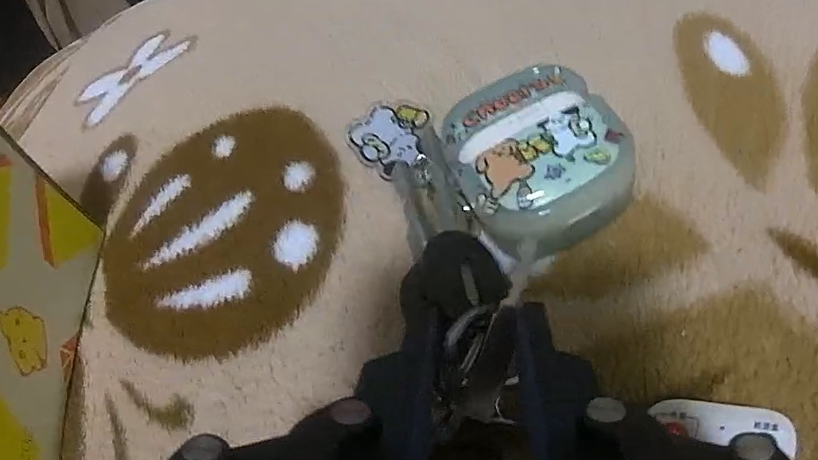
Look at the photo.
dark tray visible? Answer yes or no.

No

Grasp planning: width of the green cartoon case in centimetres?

~5.4 cm

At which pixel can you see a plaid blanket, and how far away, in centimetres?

Not in the image

